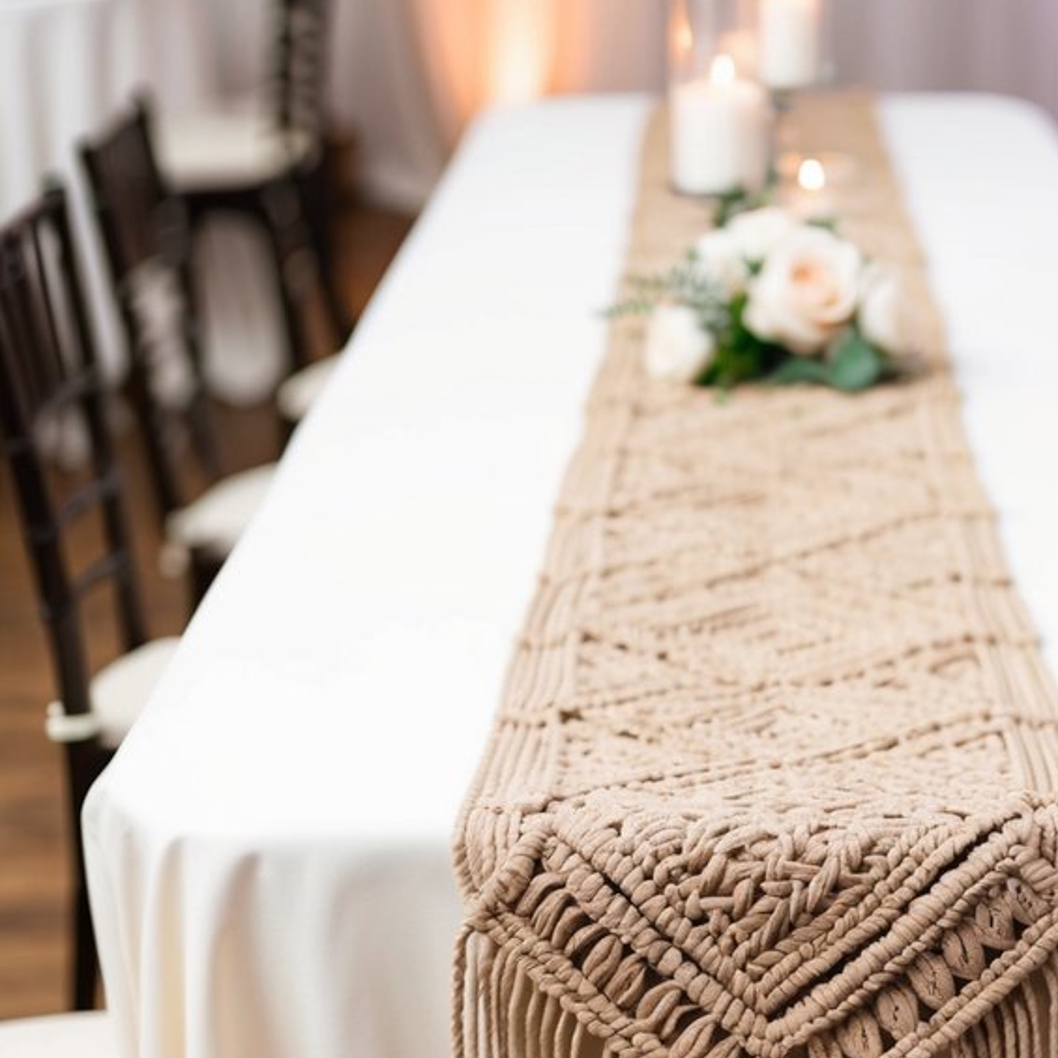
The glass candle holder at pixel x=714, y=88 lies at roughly 388 cm from the camera.
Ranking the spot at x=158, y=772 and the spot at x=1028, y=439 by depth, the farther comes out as the spot at x=1028, y=439.
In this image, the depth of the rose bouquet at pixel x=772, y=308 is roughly 343 cm.
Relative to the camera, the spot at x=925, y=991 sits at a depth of 258 cm.
